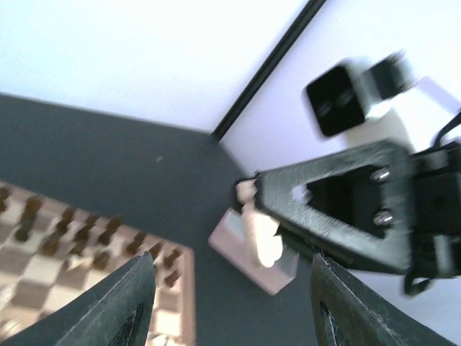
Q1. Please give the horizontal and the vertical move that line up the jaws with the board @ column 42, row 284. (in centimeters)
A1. left by 20, down by 16

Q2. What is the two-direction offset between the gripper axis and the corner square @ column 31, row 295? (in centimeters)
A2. left by 20, down by 16

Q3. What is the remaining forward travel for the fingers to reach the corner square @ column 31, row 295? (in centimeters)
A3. 13

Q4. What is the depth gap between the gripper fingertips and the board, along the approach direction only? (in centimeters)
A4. 14

